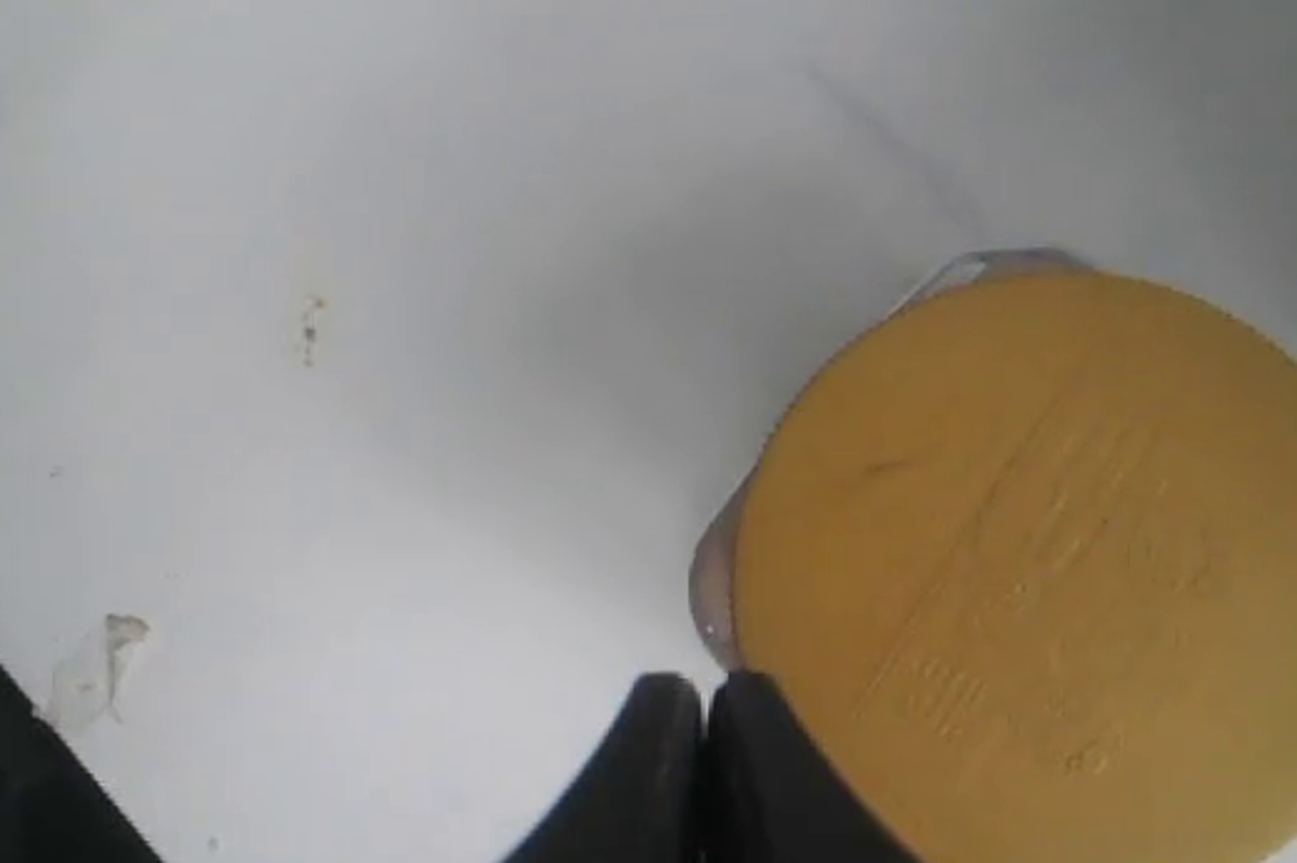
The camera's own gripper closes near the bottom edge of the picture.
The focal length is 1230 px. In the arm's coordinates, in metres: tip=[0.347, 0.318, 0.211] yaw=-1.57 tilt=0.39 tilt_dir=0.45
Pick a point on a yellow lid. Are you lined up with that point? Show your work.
Yellow lid: at (1061, 592)
Going straight down, the gripper lands at: (818, 602)
Error right in the picture ≈ 0.042 m
Error up in the picture ≈ 0.019 m
Picture right, in the arm's axes = (cos(yaw), sin(yaw)) = (cos(-1.57), sin(-1.57)) = (0.001, -1.000)
Picture up, in the arm's axes = (-sin(yaw), cos(yaw)) = (1.000, 0.001)
Move = error right * picture right + error up * picture up = 0.042 * (0.001, -1.000) + 0.019 * (1.000, 0.001) = (0.019, -0.042) m
New position = tip + move = (0.347, 0.318) + (0.019, -0.042) = (0.366, 0.276) m
Distance to move = sqrt(0.019^2 + (-0.042)^2) = 0.046 m
Lined up (within 0.02 m)? 0.046 >= 0.02, so no
